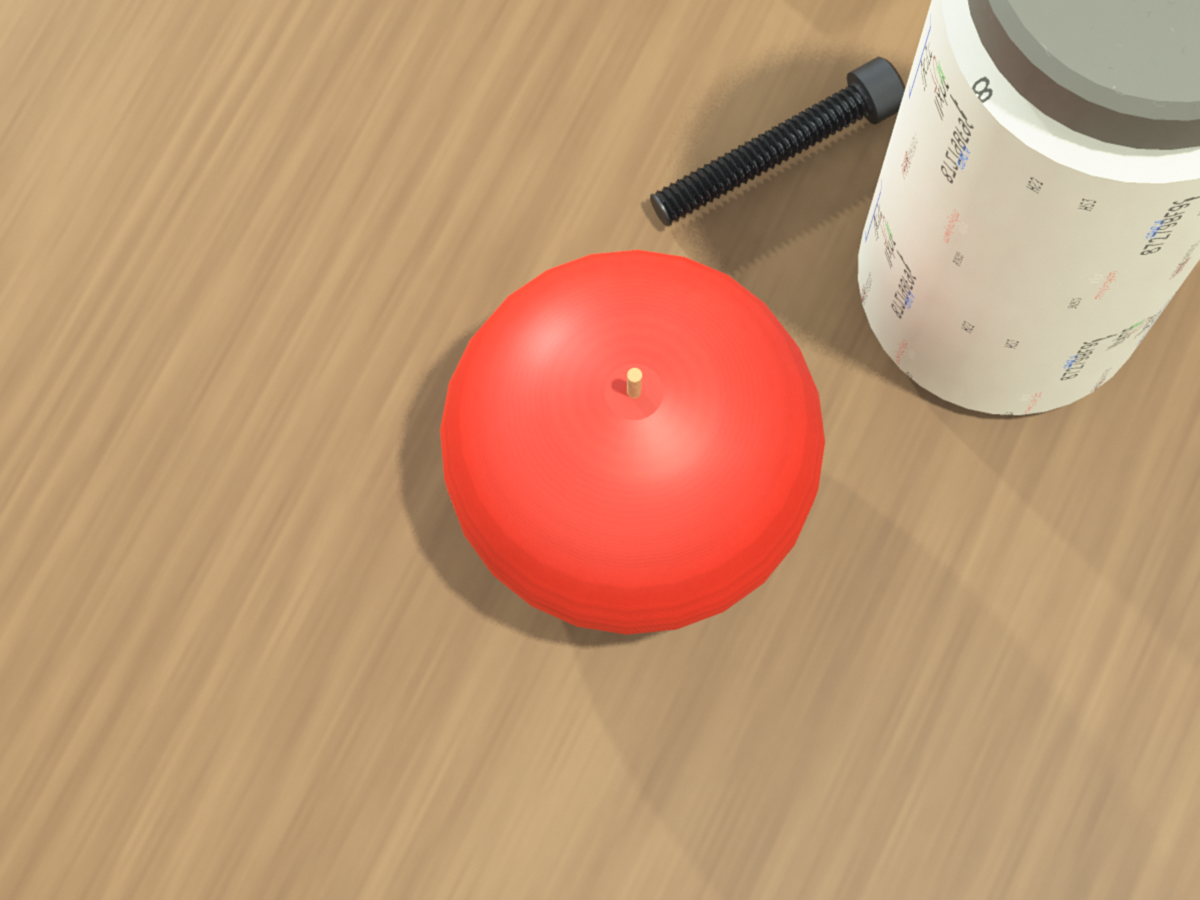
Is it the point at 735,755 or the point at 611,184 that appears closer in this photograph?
the point at 735,755

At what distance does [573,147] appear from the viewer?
496 mm

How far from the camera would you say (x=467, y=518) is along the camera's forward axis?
0.431 metres

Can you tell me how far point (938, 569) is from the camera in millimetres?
471

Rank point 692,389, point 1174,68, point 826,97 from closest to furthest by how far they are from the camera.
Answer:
point 1174,68
point 692,389
point 826,97

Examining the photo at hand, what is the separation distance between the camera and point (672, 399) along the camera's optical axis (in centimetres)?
41.2

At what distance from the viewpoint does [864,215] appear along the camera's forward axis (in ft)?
1.613

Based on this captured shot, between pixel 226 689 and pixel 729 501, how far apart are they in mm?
117

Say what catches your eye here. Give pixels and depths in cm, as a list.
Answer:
- bolt (790,137): 48.7 cm

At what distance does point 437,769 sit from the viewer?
0.461 metres

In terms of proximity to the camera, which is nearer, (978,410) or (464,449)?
(464,449)

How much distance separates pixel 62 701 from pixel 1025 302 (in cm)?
20.5

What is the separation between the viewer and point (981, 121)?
1.181 ft

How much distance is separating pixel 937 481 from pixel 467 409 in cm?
10.7

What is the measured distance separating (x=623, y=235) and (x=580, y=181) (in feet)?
0.050

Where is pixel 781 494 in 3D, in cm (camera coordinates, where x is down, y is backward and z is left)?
(0.8, -42.2, -3.3)

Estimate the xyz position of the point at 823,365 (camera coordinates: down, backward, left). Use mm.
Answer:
(-17, -483, -46)

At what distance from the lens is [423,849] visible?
45.7 centimetres
